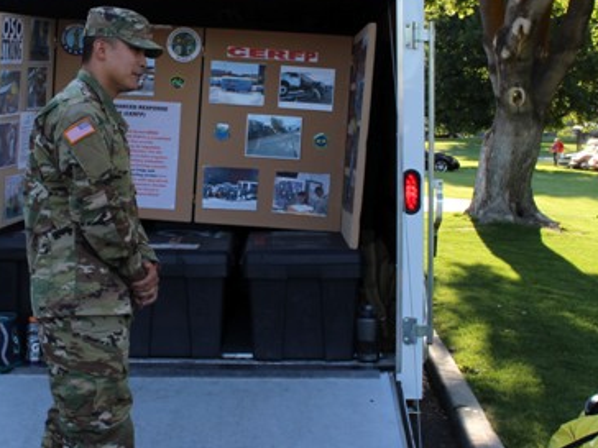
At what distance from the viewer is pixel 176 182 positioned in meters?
6.11

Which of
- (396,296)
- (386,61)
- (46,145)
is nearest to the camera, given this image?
(46,145)

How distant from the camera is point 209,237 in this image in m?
5.65

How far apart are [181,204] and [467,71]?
123ft

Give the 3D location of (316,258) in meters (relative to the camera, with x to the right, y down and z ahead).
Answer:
(0.09, 0.19, 5.13)

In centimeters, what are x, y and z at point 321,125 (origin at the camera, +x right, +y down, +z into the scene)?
(14, -65, 605)

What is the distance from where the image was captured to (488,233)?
48.3ft

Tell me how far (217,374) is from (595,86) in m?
31.0

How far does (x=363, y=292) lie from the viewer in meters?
5.49

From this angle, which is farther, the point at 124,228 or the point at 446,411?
the point at 446,411

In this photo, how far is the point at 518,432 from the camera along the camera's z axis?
5353 millimetres

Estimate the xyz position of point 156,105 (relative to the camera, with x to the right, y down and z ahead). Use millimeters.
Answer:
(-945, -787, 5993)

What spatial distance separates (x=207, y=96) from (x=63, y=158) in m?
2.89

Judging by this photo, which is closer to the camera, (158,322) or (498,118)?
(158,322)

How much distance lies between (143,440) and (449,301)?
5.45 m

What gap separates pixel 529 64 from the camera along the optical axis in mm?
15032

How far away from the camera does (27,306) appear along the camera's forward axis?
5.15m

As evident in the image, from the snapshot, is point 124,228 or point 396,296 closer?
point 124,228

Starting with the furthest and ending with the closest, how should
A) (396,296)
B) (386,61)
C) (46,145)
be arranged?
(386,61)
(396,296)
(46,145)

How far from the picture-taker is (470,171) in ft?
149

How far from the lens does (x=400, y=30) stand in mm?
4447

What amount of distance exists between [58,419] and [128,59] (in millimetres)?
1370

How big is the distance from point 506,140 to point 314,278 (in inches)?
430
